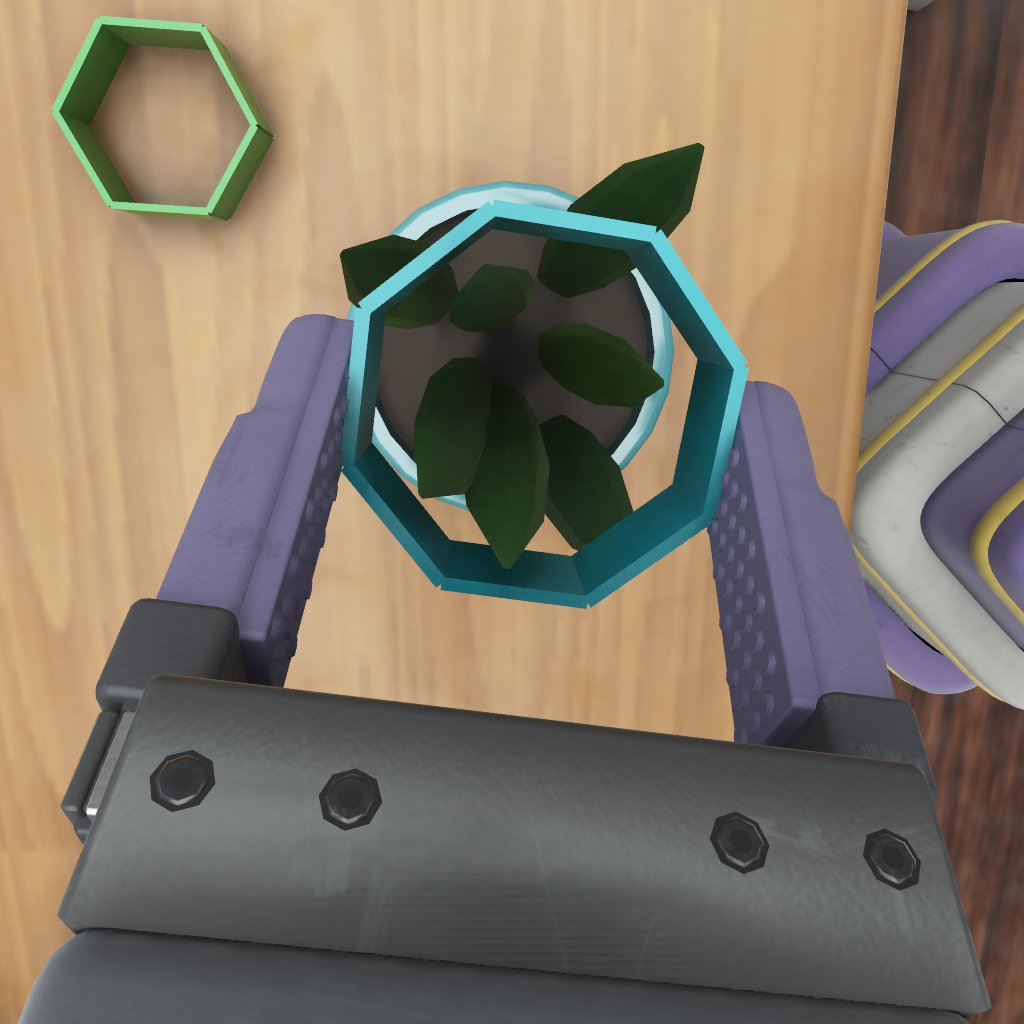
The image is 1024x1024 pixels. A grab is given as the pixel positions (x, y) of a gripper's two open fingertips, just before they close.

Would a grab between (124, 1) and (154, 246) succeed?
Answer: Yes

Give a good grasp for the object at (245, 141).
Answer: [[127, 249], [226, 0]]

